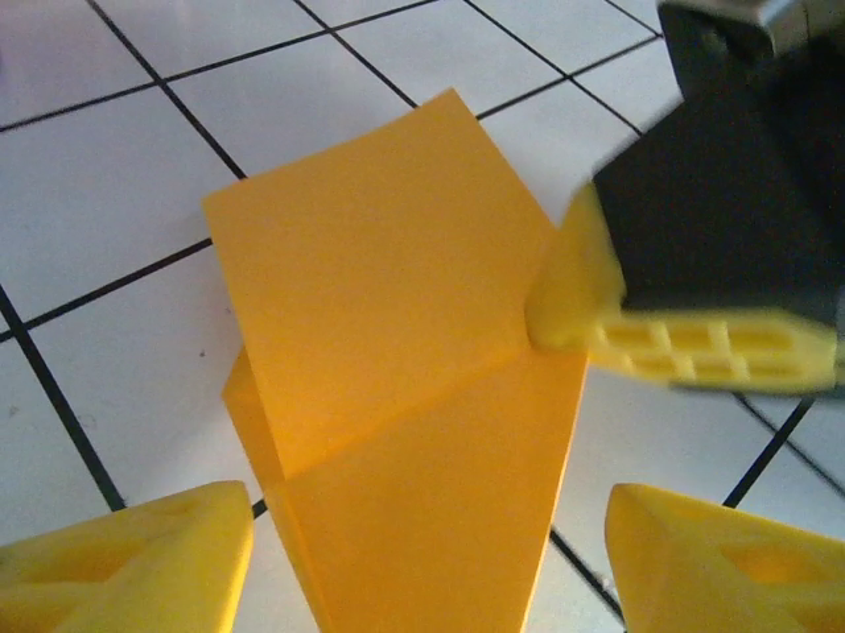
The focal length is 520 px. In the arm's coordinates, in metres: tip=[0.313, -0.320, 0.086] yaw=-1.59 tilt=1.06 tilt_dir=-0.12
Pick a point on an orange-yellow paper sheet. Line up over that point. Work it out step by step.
Orange-yellow paper sheet: pixel (432, 540)
Spot straight below the gripper: (411, 531)
Error right in the image ≈ 0.004 m
Error up in the image ≈ -0.002 m
Image right, in the arm's axes = (cos(yaw), sin(yaw)) = (cos(-1.59), sin(-1.59)) = (-0.019, -1.000)
Image up, in the arm's axes = (-sin(yaw), cos(yaw)) = (1.000, -0.019)
Move = error right × image right + error up × image up = 0.004 × (-0.019, -1.000) + (-0.002) × (1.000, -0.019) = (-0.002, -0.004) m
Goal = tip + move = (0.313, -0.320) + (-0.002, -0.004) = (0.311, -0.324) m
Length of the move = √((-0.002)² + (-0.004)²) = 0.004 m
Lined up before moving (within 0.02 m)? 0.004 < 0.02, so yes
